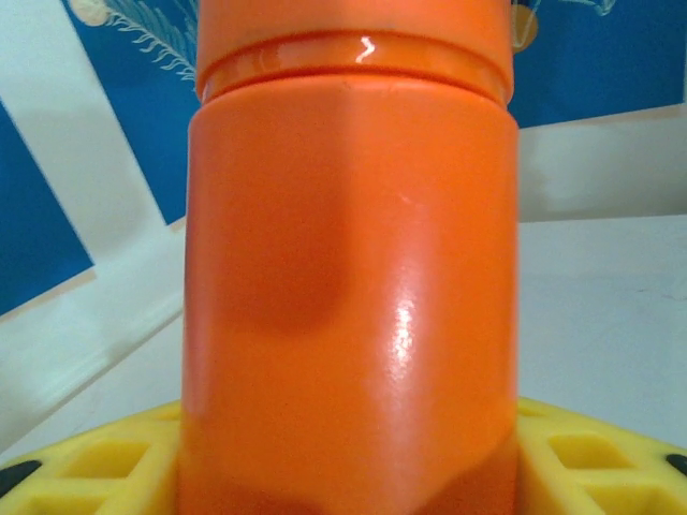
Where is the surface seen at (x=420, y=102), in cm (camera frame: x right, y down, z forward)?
(1.0, -2.0, 5.5)

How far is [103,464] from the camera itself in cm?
6.5

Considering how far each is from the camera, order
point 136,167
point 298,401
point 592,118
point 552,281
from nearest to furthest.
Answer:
point 298,401 → point 552,281 → point 592,118 → point 136,167

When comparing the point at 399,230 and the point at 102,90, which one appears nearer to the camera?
the point at 399,230

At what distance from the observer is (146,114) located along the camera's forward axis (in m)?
0.634

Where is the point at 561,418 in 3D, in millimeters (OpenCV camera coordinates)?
(37, 28, 71)

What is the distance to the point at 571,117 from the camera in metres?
0.583

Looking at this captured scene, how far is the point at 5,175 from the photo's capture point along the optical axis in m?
0.484

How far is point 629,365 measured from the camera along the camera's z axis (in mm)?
338

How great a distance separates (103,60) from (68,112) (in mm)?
97

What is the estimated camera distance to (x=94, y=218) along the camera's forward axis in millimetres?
566

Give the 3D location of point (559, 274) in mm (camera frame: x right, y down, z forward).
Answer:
(247, 20, 481)

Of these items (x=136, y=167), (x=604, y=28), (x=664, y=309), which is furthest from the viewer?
(x=136, y=167)

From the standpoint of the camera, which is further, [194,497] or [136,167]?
[136,167]

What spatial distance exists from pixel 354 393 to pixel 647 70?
0.651m

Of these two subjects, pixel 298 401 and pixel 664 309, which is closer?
pixel 298 401

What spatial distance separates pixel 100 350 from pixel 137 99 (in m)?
0.366

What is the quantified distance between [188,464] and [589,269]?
0.508m

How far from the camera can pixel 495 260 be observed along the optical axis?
0.060m

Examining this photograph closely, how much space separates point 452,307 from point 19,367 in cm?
59.6

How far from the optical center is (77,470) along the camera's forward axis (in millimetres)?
61

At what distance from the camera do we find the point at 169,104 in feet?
2.188

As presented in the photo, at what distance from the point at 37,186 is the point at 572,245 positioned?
2.188ft
